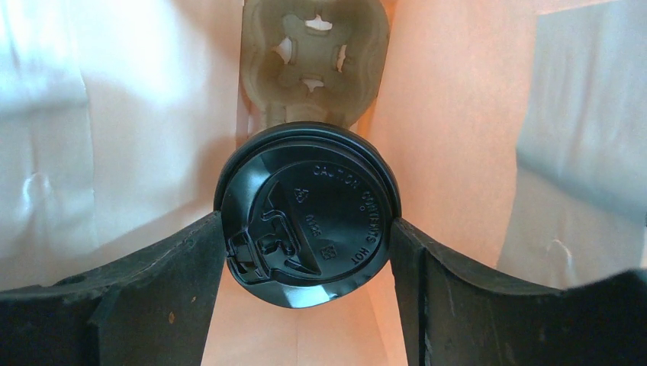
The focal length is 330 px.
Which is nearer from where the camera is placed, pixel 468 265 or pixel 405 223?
pixel 468 265

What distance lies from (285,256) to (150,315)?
0.068 m

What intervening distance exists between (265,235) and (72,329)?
0.087m

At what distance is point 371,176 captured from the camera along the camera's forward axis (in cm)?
13.3

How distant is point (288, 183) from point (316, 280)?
1.81 inches

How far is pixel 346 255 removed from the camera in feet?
0.471

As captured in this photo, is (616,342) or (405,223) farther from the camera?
(405,223)

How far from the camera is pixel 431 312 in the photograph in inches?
3.51

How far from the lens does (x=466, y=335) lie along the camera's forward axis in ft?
0.223

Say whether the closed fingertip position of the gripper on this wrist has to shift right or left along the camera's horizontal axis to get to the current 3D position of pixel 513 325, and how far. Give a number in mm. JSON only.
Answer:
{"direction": "right", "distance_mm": 37}

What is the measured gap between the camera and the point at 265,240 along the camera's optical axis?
0.467 ft

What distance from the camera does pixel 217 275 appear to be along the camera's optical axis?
0.134 m

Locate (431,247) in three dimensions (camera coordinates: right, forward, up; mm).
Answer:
(34, 101, -20)

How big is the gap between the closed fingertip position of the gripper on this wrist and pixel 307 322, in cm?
10.0

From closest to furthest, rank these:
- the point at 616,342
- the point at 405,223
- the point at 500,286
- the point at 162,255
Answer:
the point at 616,342 < the point at 500,286 < the point at 162,255 < the point at 405,223

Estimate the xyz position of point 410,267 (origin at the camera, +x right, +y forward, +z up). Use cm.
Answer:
(3.0, 10.9, -2.9)

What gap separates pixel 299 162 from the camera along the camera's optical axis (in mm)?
135

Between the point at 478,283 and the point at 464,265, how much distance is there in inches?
0.62

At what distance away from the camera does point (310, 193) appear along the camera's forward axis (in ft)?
0.454

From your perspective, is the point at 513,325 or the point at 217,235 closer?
the point at 513,325

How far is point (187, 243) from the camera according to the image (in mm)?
105

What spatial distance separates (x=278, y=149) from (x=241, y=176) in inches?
0.77

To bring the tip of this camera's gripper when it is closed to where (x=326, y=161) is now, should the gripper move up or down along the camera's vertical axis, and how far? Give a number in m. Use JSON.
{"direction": "up", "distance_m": 0.026}

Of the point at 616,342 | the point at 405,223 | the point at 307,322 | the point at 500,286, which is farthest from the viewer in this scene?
the point at 307,322

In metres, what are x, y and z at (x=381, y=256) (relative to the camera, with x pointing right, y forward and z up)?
(0.026, 0.140, -0.032)

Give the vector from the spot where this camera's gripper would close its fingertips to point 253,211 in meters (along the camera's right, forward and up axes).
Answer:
(-0.022, -0.009, 0.005)

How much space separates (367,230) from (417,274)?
0.130ft
